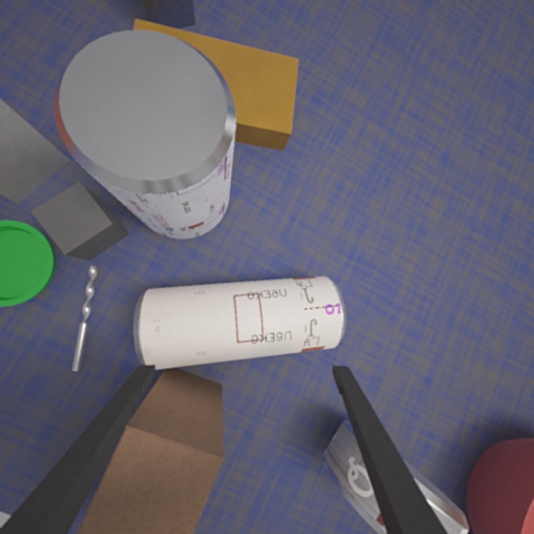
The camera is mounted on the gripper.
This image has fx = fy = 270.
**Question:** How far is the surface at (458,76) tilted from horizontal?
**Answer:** 0°.

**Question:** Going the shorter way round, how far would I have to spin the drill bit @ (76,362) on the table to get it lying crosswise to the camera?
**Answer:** 84°.

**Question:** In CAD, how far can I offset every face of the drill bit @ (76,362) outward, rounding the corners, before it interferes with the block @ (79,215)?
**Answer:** 0.2 inches.

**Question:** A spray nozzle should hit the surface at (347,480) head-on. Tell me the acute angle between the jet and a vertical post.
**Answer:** 67°.

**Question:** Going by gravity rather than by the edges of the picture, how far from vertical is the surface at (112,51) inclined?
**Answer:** 90°.

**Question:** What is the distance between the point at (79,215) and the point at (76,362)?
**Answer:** 4.1 inches.

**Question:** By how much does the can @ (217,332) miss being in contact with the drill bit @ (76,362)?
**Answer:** 1.7 inches.

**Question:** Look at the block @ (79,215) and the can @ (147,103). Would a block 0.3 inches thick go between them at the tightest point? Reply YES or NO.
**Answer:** YES.

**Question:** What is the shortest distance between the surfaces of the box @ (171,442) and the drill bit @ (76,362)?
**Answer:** 2.2 inches.

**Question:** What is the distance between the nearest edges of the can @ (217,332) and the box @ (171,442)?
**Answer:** 0.2 inches.

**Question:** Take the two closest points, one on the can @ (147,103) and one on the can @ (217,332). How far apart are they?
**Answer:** 1.5 inches.

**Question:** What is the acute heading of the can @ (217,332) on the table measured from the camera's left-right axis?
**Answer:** 5°.

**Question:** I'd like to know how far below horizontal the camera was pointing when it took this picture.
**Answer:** 79°.

